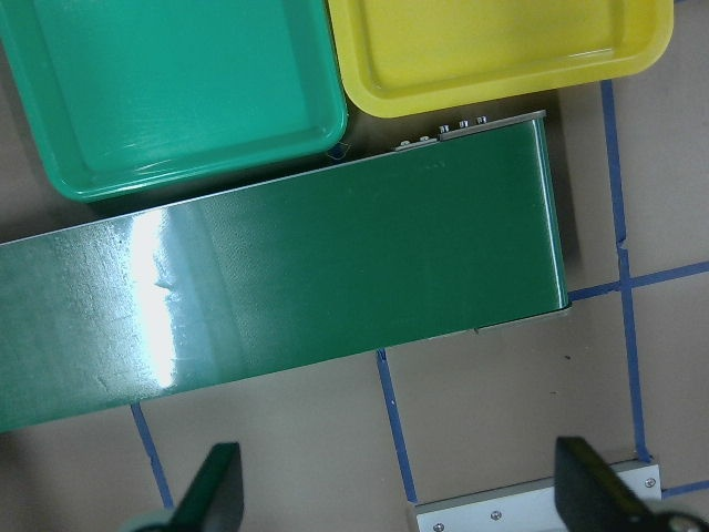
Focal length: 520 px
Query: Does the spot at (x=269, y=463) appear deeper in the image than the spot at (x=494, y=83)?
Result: Yep.
